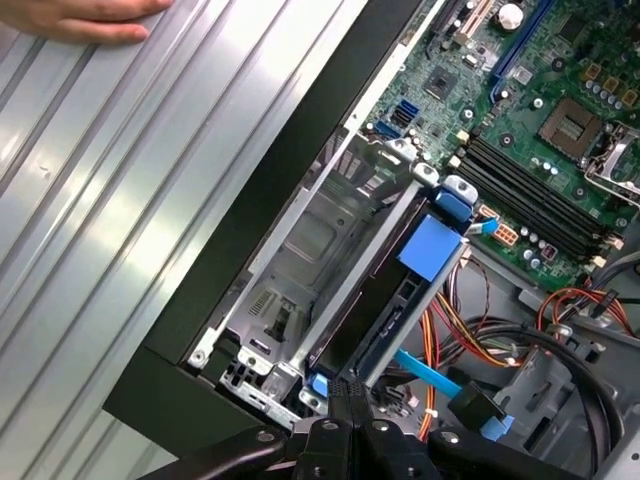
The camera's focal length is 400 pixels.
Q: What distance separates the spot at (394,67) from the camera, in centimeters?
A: approx. 17.6 cm
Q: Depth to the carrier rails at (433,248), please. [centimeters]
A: approx. 18.9 cm
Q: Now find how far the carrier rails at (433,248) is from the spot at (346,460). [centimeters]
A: approx. 12.0 cm
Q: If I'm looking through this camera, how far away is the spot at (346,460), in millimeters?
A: approx. 91 mm
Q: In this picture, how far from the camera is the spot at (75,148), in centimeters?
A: approx. 34.3 cm
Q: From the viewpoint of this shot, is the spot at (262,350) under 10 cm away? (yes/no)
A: no
